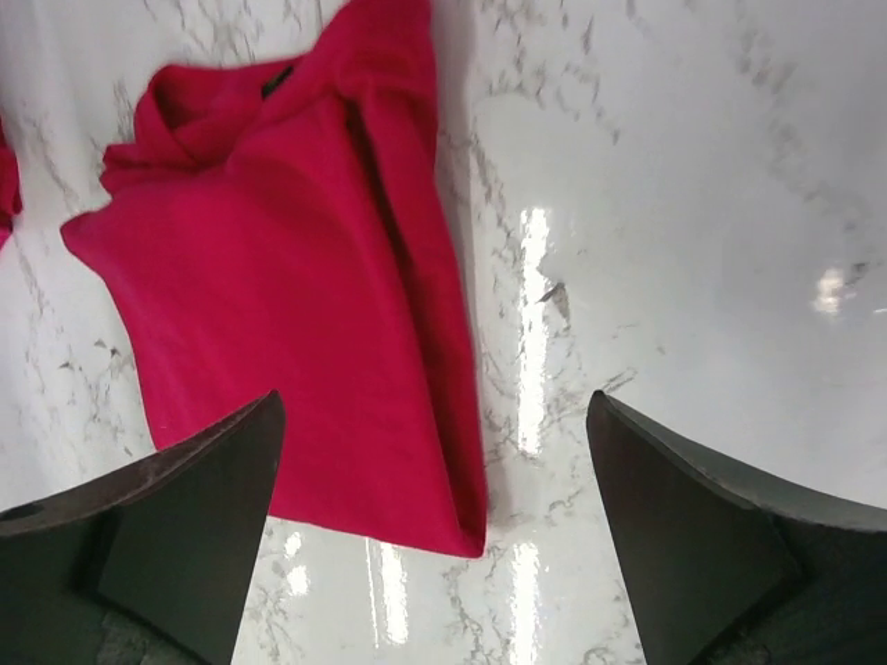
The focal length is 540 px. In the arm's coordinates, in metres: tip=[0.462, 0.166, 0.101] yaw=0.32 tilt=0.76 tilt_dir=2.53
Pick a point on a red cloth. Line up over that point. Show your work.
Red cloth: at (269, 245)
Where the gripper would land: (540, 332)
Error right in the picture ≈ -0.114 m
Error up in the picture ≈ 0.032 m
Picture right, in the arm's axes = (cos(yaw), sin(yaw)) = (cos(0.32), sin(0.32)) = (0.949, 0.315)
Picture up, in the arm's axes = (-sin(yaw), cos(yaw)) = (-0.315, 0.949)
Move = error right × picture right + error up × picture up = -0.114 × (0.949, 0.315) + 0.032 × (-0.315, 0.949) = (-0.118, -0.006) m
Goal = tip + move = (0.462, 0.166) + (-0.118, -0.006) = (0.344, 0.160) m
Distance to move = √((-0.118)² + (-0.006)²) = 0.118 m
Lined up already (within 0.02 m)? 0.118 ≥ 0.02, so no
